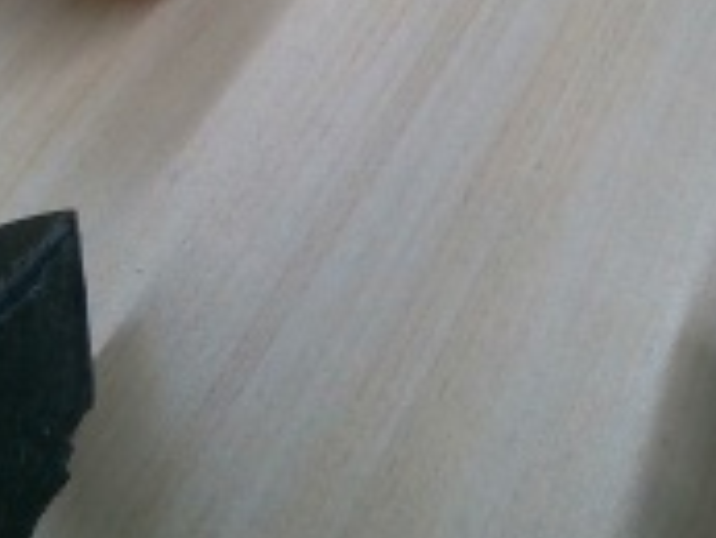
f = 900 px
- At what distance from the camera does the spot at pixel (39, 391) appear?
Options: 1.7 centimetres | 8.0 centimetres | 3.7 centimetres | 17.5 centimetres
- 8.0 centimetres
- Find the distance between the spot at pixel (275, 329) and the camera.
Options: 10.8 centimetres | 6.3 centimetres | 18.5 centimetres
- 10.8 centimetres
- dist the spot at pixel (101, 122) to the spot at pixel (275, 329)?
Options: 1.9 centimetres | 3.8 centimetres | 2.7 centimetres | 5.4 centimetres
- 3.8 centimetres
- What depth does the camera see the spot at pixel (101, 122) at?
Options: 6.2 centimetres | 12.0 centimetres | 23.4 centimetres | 3.2 centimetres
- 12.0 centimetres
- Next, the distance between the spot at pixel (511, 502) and the spot at pixel (39, 391).
Options: 1.2 centimetres | 2.5 centimetres | 5.1 centimetres
- 5.1 centimetres
- Compute the depth of the spot at pixel (511, 502) in camera coordinates.
Options: 26.5 centimetres | 10.0 centimetres | 16.3 centimetres
- 10.0 centimetres
